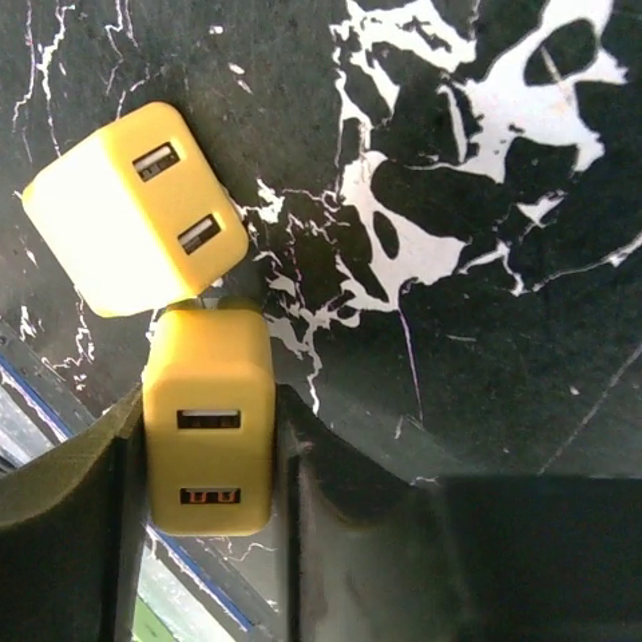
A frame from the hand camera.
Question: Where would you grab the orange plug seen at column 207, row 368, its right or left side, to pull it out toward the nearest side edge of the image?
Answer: Left

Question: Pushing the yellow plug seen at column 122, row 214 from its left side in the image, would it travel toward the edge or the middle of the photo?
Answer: The middle

